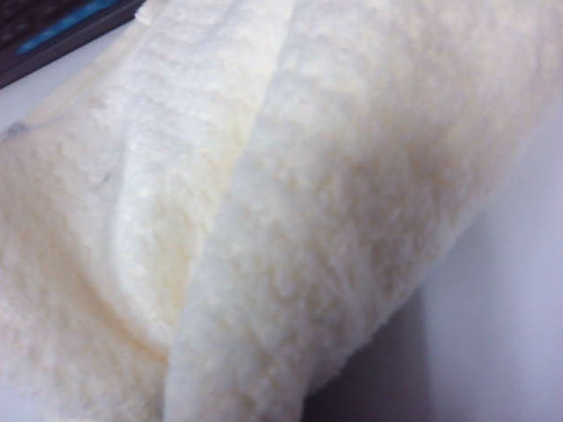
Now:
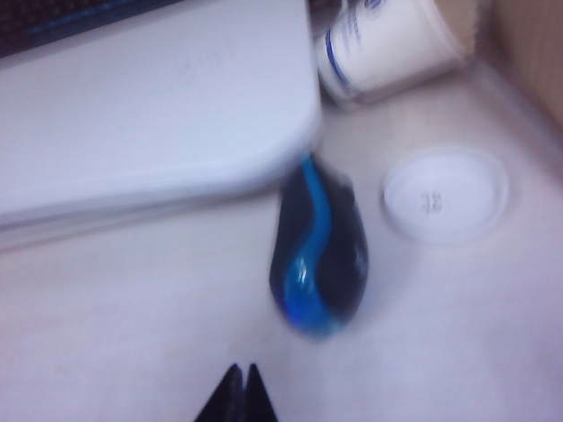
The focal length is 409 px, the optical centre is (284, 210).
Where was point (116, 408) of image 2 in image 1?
out of view
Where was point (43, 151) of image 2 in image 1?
out of view
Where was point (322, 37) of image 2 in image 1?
out of view
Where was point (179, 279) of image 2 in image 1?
out of view
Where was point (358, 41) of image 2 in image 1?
out of view
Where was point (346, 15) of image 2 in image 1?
out of view
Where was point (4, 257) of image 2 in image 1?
out of view
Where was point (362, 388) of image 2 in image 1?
out of view
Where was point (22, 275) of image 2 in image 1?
out of view
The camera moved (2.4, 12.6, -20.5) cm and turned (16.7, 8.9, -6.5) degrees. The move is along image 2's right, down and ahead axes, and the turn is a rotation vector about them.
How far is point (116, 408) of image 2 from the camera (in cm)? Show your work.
In image 1: out of view, so can't triangulate
Estimated depth ≈ 21.9 cm
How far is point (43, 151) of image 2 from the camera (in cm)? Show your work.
In image 1: out of view, so can't triangulate
Estimated depth ≈ 31.7 cm
